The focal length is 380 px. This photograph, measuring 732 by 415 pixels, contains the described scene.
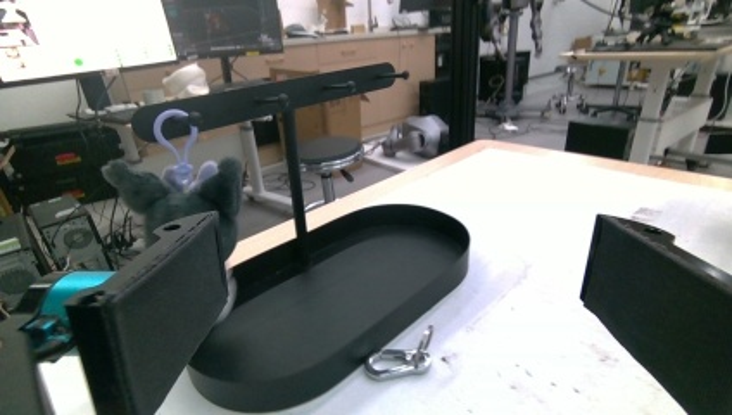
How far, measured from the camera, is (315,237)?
0.415 meters

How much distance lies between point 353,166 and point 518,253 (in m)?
2.273

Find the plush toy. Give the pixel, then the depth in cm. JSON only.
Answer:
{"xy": [176, 201], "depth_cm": 28.5}

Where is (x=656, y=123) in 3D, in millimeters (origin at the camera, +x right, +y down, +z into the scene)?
(1352, -381, 1712)

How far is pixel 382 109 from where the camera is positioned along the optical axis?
10.888 feet

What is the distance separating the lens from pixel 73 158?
7.232ft

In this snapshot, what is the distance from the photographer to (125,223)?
1945 millimetres

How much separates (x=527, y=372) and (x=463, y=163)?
0.457 metres

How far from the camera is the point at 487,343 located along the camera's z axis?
291 mm

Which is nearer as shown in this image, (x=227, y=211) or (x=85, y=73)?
(x=227, y=211)

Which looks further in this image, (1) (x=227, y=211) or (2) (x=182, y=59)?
(2) (x=182, y=59)

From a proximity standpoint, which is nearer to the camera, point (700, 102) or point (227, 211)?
point (227, 211)

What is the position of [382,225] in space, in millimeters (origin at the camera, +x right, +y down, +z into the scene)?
(22, 24, 469)

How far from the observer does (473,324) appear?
0.311 metres

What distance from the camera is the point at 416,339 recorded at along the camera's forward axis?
0.300 meters

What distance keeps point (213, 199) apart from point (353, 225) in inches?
7.52

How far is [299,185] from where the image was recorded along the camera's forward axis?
35.9cm

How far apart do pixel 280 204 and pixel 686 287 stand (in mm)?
2056
